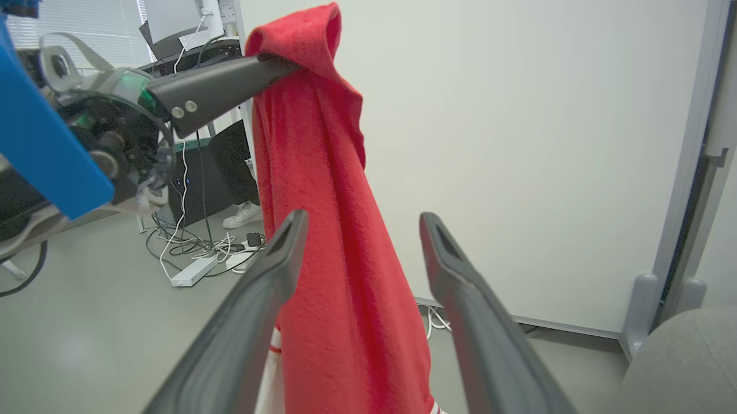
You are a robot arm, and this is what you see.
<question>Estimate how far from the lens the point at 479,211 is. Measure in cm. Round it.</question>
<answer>Looks like 67 cm.</answer>
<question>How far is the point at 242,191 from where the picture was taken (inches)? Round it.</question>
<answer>That's 70 in.</answer>
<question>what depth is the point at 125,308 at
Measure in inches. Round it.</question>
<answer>It's about 42 in away.</answer>
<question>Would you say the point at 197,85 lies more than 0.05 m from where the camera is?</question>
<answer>yes</answer>
